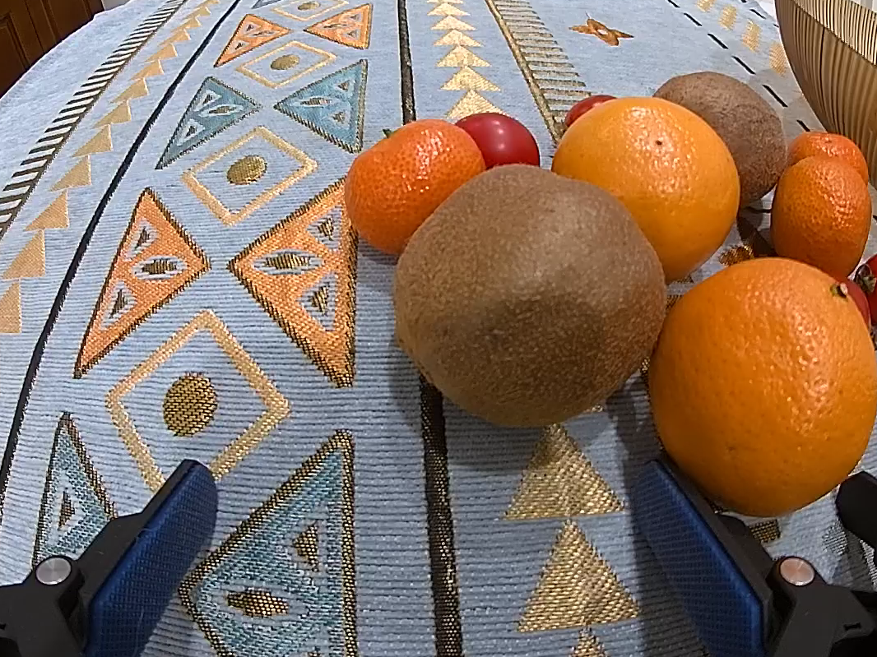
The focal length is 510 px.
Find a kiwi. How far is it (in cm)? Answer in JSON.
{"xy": [527, 292], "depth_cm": 9.1}
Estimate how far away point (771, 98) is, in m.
0.236
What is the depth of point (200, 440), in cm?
12.1
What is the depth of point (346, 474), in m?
0.117
